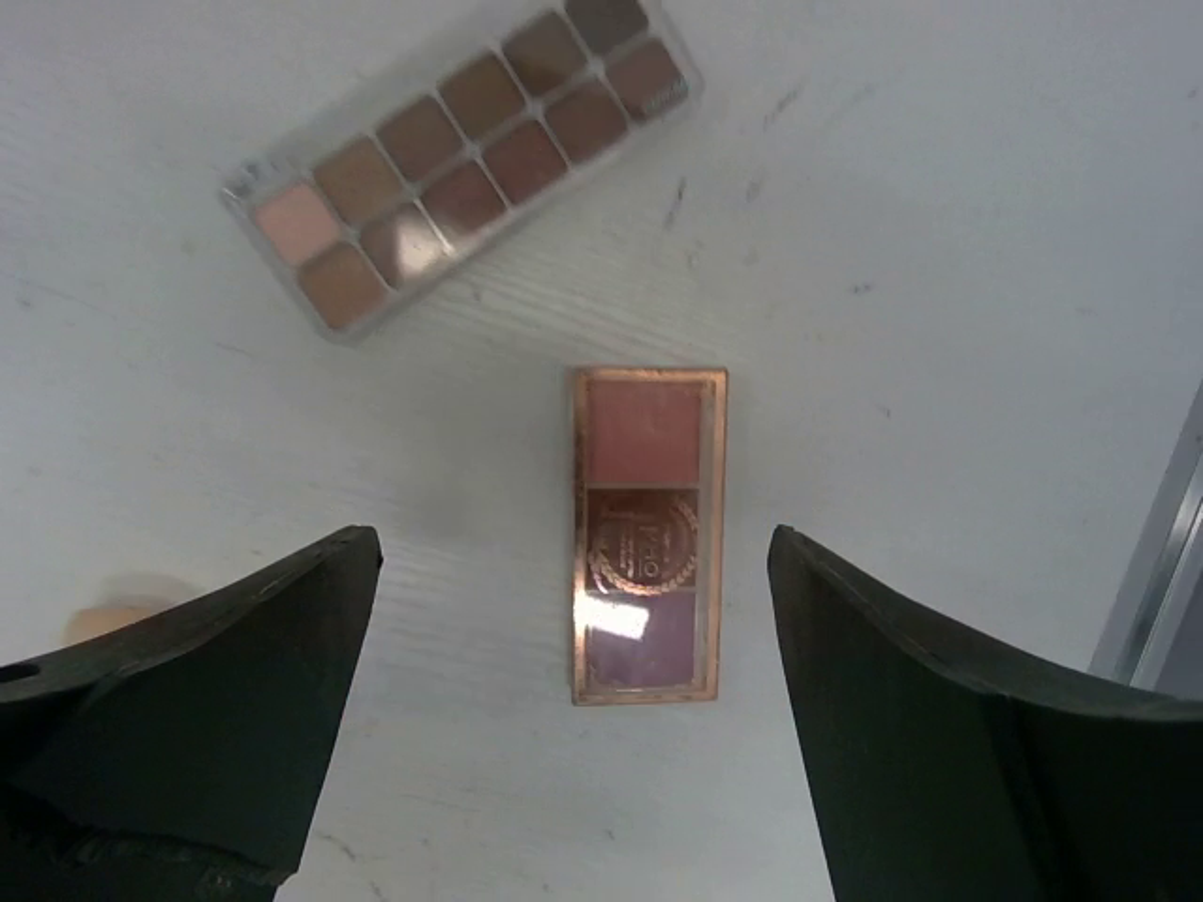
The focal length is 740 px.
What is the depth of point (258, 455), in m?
0.217
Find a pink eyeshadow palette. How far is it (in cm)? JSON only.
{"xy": [649, 427], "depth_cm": 22.3}
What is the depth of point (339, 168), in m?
0.204
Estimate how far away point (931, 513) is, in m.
0.240
